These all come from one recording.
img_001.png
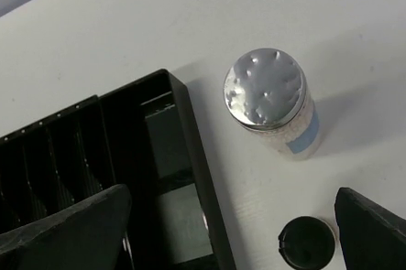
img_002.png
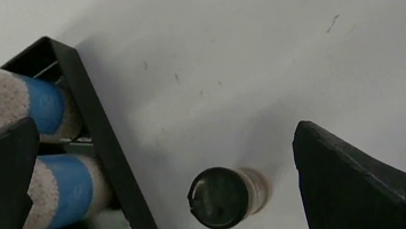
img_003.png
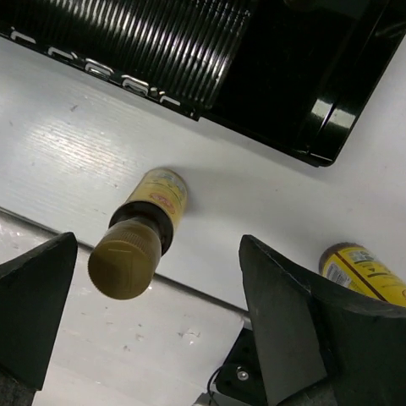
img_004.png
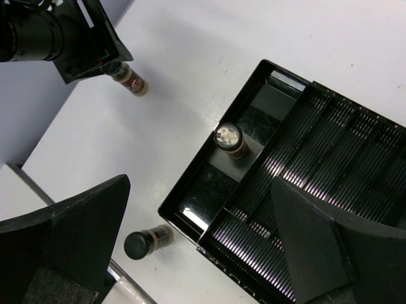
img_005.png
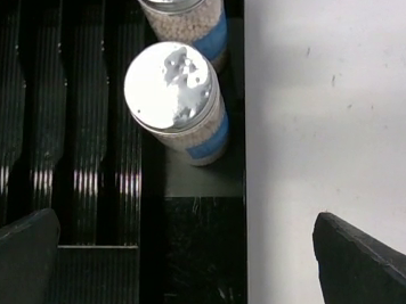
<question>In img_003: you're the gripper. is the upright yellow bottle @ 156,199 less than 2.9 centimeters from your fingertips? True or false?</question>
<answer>False</answer>
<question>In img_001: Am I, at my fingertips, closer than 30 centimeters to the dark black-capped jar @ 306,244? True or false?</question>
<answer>True</answer>
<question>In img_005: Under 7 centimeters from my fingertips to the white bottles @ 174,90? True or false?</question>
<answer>False</answer>
